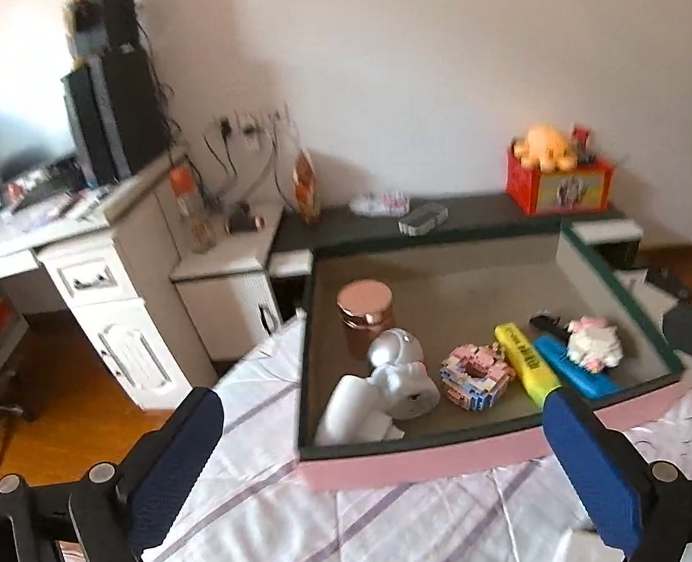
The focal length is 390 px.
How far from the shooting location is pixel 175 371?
1.05 m

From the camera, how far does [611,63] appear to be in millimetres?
974

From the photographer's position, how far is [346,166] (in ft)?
4.08

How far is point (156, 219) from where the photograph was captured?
3.233ft

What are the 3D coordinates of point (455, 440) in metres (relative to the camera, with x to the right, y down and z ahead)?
(0.062, 0.093, 0.205)

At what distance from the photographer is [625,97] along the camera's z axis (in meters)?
1.04

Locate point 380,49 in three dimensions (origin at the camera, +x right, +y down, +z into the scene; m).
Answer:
(0.093, -0.701, 1.025)

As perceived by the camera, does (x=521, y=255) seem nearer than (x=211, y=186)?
Yes

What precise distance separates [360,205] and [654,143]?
1.24 metres

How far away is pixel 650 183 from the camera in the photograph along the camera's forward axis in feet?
4.00

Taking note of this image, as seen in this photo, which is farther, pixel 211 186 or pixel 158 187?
pixel 211 186

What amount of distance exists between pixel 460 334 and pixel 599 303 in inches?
5.57

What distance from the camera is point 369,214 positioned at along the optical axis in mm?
1228

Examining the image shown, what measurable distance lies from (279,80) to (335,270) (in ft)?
3.06

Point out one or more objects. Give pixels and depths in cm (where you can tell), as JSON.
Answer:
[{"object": "rose-gold jar", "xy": [365, 305], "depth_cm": 30.9}, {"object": "white desk", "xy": [94, 268], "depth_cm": 83.1}, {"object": "red box", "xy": [559, 183], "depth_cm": 103.8}, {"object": "pink brick donut", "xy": [475, 376], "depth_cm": 27.8}, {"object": "shallow dark tray", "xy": [490, 434], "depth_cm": 20.3}, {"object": "low dark shelf", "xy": [452, 224]}]

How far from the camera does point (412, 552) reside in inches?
7.59

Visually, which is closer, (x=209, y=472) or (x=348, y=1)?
(x=209, y=472)

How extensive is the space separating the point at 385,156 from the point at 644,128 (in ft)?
3.45
